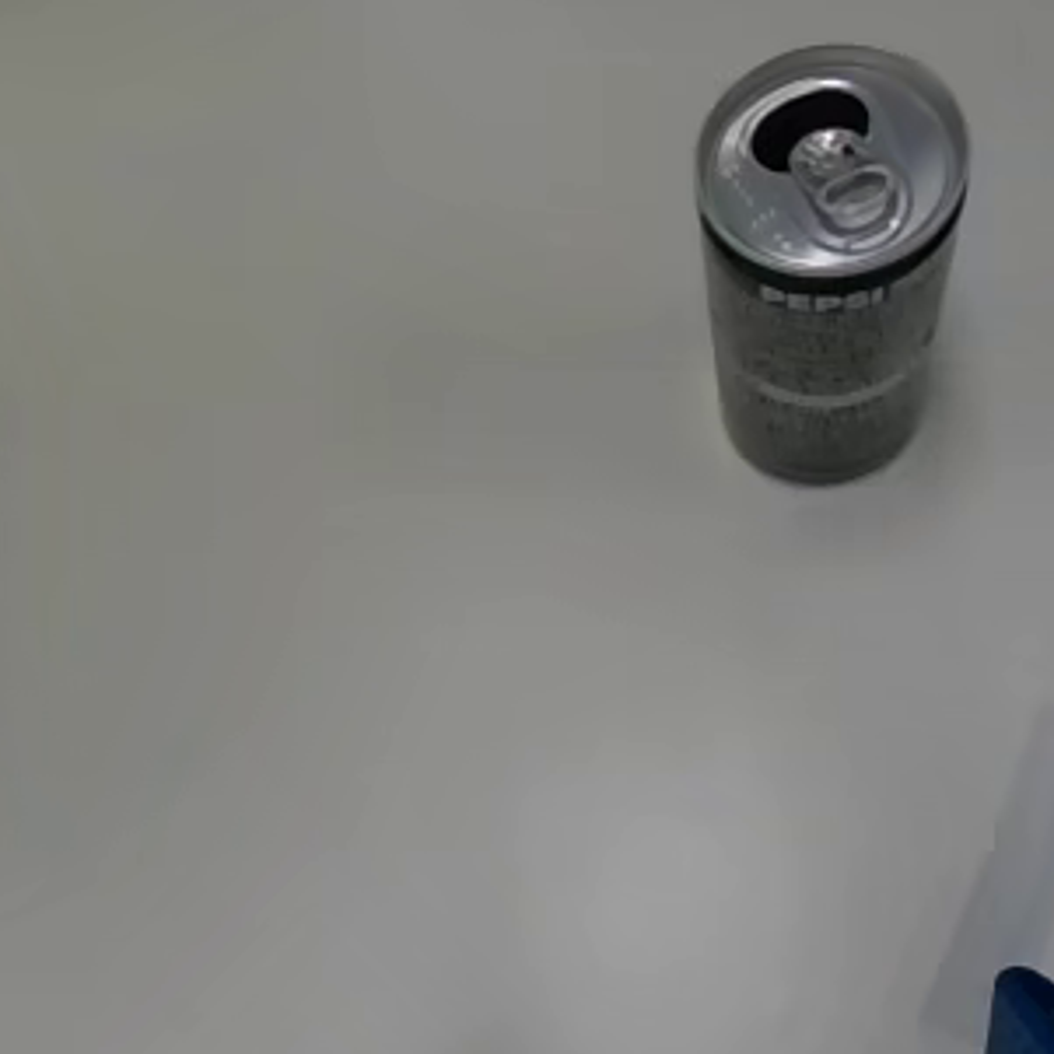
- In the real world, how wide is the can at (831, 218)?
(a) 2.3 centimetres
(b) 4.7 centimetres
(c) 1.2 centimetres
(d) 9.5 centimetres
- (b) 4.7 centimetres
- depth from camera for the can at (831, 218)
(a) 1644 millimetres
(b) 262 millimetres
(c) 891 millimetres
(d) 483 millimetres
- (b) 262 millimetres
